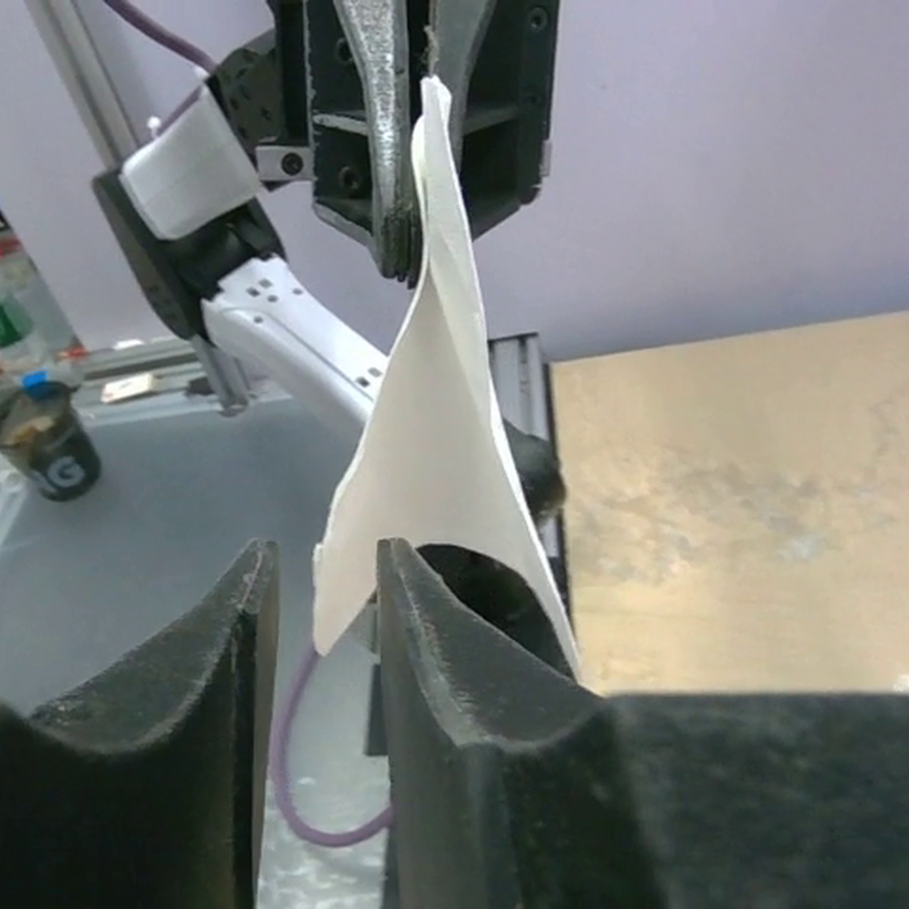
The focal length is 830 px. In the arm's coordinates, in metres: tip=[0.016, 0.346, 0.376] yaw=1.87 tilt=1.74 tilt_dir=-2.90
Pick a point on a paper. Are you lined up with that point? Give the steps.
Paper: at (428, 491)
Going straight down, the gripper lands: below the picture
Gap right in the picture ≈ 0.018 m
Gap up in the picture ≈ 0.025 m
Picture right, in the arm's axes = (cos(yaw), sin(yaw)) = (cos(1.87), sin(1.87)) = (-0.295, 0.956)
Picture up, in the arm's axes = (-sin(yaw), cos(yaw)) = (-0.956, -0.295)
Move = gap right × picture right + gap up × picture up = 0.018 × (-0.295, 0.956) + 0.025 × (-0.956, -0.295) = (-0.029, 0.010) m
New position = tip + move = (0.016, 0.346) + (-0.029, 0.010) = (-0.013, 0.356) m
Distance to move = √((-0.029)² + 0.010²) = 0.031 m
Lined up (within 0.02 m)? 0.031 ≥ 0.02, so no
